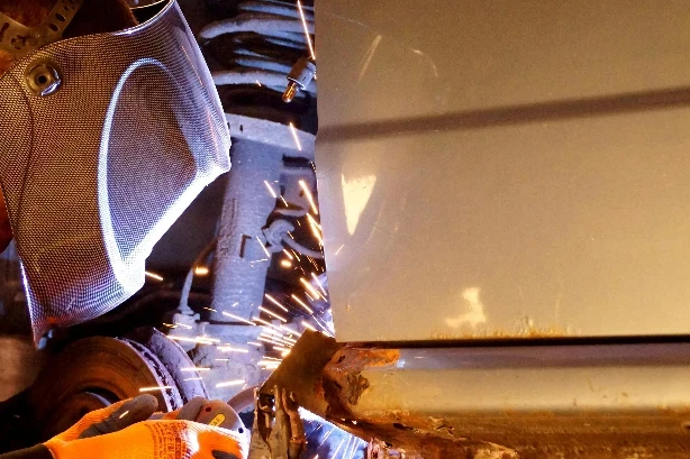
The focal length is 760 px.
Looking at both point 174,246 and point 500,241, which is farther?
point 174,246

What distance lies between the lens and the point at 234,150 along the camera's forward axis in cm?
249

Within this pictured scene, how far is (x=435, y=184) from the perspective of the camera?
1095mm

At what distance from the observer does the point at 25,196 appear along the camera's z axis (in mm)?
1569

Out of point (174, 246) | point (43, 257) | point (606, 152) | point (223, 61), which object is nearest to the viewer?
point (606, 152)

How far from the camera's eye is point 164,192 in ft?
5.62

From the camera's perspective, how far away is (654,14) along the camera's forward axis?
979mm

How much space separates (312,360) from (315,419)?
25cm

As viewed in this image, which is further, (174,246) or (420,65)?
(174,246)

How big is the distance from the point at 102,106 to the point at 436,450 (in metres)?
0.94

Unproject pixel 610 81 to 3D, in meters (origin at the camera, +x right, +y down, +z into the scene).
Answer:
(0.35, -0.19, 1.00)

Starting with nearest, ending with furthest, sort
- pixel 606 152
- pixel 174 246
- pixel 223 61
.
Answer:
pixel 606 152 → pixel 223 61 → pixel 174 246

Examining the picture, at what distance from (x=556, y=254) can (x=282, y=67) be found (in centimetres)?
151

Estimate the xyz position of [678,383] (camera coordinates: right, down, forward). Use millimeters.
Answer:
(419, 194, 947)

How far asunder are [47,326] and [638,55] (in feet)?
4.63

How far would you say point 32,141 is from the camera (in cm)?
154

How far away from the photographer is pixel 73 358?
2565 millimetres

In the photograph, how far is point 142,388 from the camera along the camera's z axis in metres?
2.32

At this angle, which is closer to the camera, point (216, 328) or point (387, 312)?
point (387, 312)

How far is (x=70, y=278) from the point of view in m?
1.65

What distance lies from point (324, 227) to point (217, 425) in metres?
0.91

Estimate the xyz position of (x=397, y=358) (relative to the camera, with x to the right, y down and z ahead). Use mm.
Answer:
(78, 192, 1126)

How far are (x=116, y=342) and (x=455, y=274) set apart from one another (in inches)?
64.1
